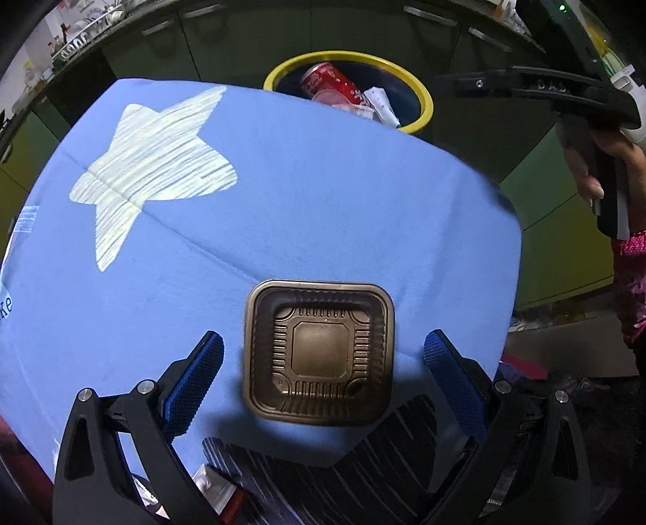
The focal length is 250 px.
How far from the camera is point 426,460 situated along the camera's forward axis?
11.4 centimetres

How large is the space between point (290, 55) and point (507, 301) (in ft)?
2.678

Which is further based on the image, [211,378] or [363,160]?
[363,160]

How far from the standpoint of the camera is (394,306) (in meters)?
0.144

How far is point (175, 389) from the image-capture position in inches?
2.66

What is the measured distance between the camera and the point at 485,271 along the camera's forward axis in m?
0.151

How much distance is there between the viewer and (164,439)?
44mm

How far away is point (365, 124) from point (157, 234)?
7.39 inches

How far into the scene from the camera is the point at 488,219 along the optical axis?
16.2 centimetres

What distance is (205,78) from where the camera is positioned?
0.625 m

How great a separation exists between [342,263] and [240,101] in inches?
7.42

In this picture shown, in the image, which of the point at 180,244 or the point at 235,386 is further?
the point at 180,244

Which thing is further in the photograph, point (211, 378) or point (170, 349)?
point (170, 349)

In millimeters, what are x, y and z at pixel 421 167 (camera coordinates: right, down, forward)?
(79, -78, 173)

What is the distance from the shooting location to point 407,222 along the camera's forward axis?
0.159 metres

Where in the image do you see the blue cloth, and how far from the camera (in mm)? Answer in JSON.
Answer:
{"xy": [282, 194], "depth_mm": 163}

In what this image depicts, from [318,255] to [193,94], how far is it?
0.777ft

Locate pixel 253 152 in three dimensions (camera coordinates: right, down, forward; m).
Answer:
(-0.052, -0.088, 0.174)
